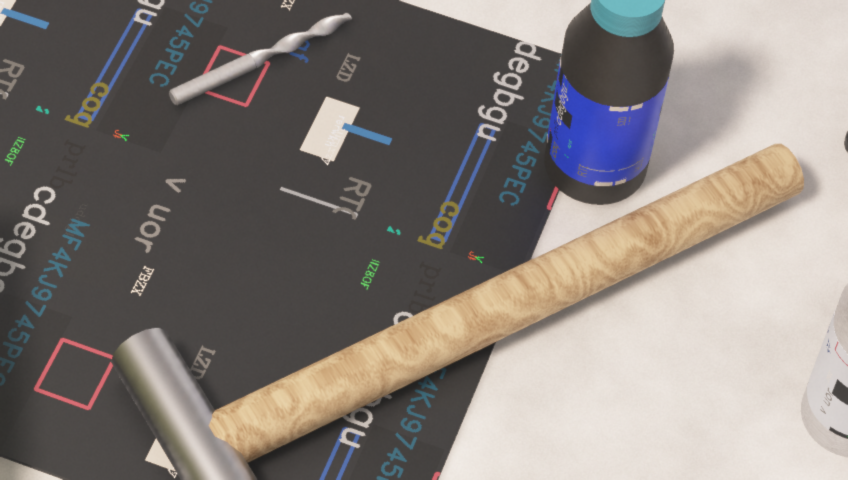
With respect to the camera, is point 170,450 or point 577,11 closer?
point 170,450

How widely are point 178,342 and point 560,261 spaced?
0.166 m

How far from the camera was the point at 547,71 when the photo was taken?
1127 millimetres

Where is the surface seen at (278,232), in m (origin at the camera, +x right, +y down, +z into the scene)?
(-0.064, -0.003, 1.071)

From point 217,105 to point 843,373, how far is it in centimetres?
31.2

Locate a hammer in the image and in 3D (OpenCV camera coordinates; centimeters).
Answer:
[436, 328], at (0.5, 3.7, 101.8)

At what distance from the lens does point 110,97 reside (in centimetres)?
110.5

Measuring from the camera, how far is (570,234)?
1.082 m

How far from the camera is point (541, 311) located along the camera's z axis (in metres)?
1.037

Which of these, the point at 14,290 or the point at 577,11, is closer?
the point at 14,290

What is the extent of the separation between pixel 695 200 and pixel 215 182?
212 millimetres

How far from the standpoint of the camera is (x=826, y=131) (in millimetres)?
1121

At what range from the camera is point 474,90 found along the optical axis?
1.119 meters

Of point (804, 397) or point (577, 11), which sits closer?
point (804, 397)

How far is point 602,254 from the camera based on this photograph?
1.044 meters

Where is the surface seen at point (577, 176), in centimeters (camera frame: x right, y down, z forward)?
(6.8, -2.8, 107.4)

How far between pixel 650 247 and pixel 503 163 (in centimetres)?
8.6

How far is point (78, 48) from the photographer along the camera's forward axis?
44.08 inches
